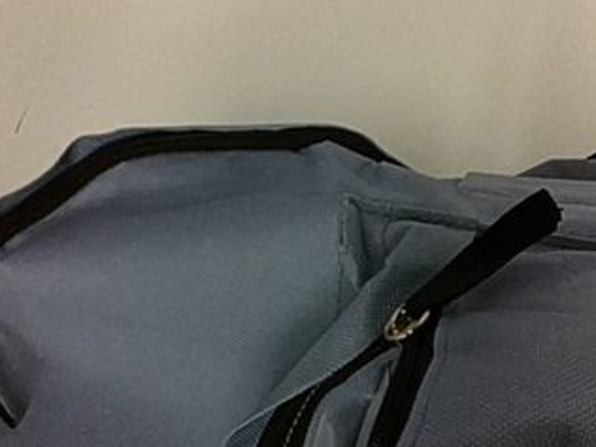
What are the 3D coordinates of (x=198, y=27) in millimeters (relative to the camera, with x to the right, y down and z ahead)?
(-81, -156, 500)

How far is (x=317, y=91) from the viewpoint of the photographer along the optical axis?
0.43 m

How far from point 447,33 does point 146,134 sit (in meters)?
0.23

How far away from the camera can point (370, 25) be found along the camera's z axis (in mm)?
437

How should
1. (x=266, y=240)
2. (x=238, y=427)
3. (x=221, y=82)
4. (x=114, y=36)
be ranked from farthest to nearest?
(x=114, y=36)
(x=221, y=82)
(x=266, y=240)
(x=238, y=427)

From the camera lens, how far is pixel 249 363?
235mm

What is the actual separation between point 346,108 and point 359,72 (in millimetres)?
29

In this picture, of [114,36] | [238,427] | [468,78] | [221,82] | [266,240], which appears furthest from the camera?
[114,36]

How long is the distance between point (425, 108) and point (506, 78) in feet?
0.18

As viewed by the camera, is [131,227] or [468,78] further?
[468,78]

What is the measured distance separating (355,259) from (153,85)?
0.32 meters

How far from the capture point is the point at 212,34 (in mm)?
491

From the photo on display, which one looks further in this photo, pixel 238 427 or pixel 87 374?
pixel 87 374

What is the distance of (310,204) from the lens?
241 millimetres

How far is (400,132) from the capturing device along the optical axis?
390 mm

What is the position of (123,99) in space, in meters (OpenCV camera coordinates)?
(-0.138, -0.098, 0.496)

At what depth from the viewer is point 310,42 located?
1.475 feet

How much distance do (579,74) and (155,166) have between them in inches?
10.15

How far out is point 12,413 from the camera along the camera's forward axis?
0.846 feet

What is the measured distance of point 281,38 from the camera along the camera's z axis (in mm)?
461

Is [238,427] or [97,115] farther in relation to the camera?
[97,115]

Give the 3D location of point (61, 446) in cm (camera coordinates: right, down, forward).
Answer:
(-9.9, 8.8, 24.4)

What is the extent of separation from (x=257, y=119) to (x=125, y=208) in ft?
0.61
